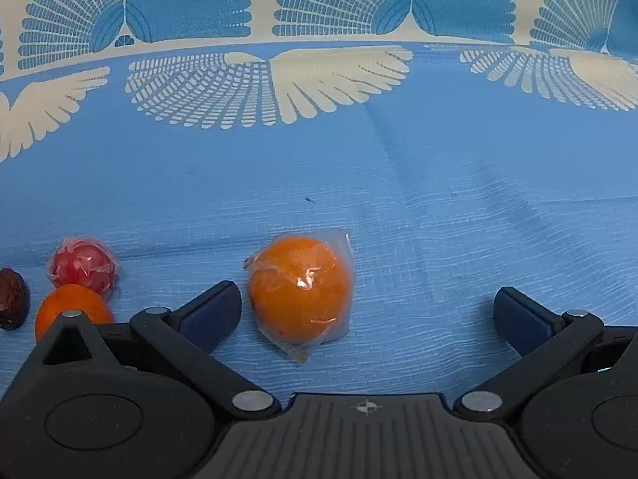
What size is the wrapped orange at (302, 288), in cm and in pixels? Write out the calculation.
Real size ≈ 3.7 cm
Edges: (258, 323), (342, 257)
Size in the image = sqrt((342 - 258)^2 + (323 - 257)^2) = 107 px
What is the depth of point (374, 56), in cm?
34.9
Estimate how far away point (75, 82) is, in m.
0.299
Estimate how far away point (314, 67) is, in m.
0.327
